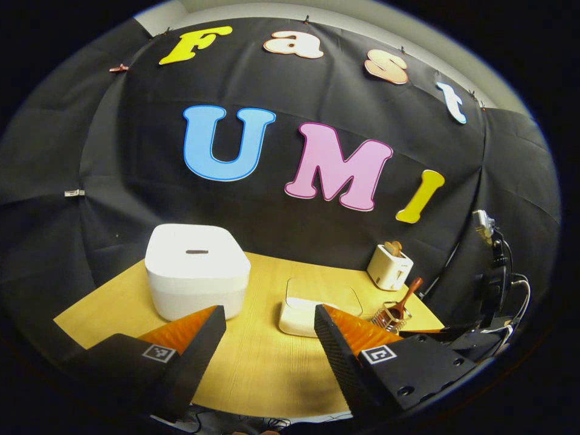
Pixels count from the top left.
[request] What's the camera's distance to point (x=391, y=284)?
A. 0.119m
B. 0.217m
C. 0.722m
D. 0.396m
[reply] C
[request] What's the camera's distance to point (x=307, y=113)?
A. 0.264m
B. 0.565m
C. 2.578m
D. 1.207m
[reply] B
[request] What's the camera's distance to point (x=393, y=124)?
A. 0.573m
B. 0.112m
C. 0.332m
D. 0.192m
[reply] A
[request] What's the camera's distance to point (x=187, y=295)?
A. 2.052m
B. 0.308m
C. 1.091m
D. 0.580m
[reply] B
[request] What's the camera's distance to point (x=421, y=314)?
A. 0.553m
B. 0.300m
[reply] A
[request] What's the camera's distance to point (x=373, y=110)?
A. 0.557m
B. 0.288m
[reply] A
